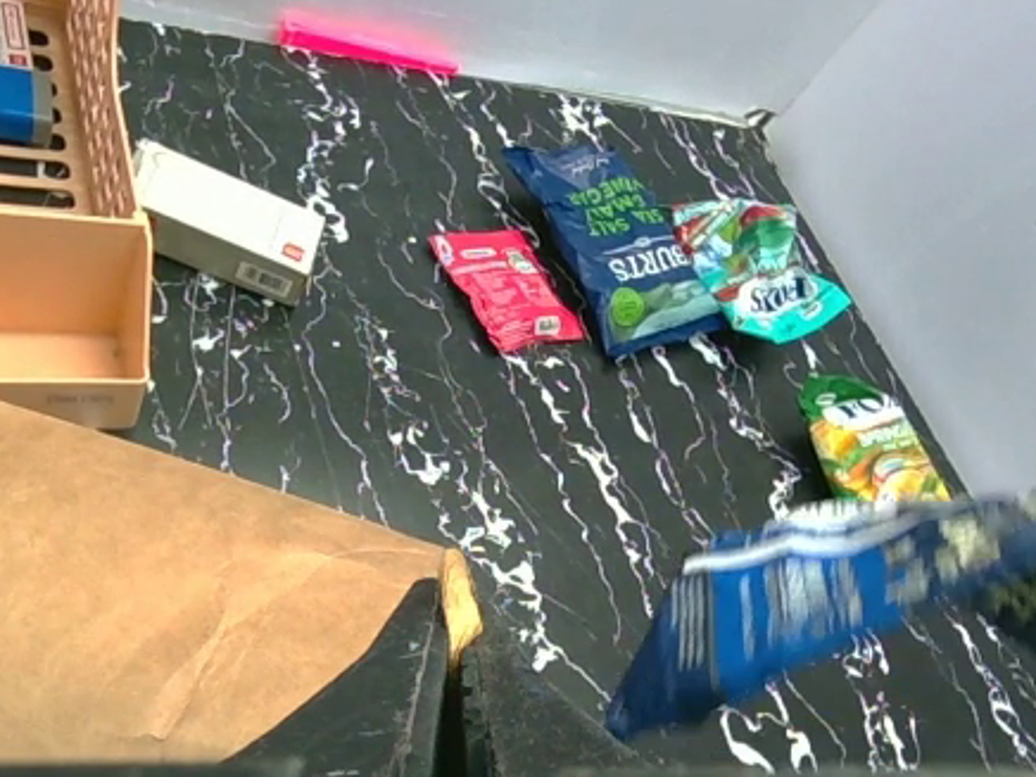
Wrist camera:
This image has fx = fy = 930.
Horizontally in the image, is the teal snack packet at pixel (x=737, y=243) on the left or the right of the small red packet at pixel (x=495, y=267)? right
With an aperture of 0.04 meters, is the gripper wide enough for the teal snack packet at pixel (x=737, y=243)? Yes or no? no
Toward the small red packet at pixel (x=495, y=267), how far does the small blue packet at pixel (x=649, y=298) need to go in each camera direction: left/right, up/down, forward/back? 0.118 meters to the left, then 0.016 meters up, then 0.032 meters back
